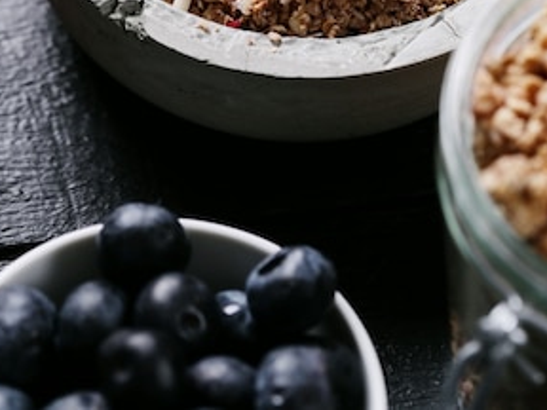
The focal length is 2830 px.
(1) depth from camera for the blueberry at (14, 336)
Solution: ~497 millimeters.
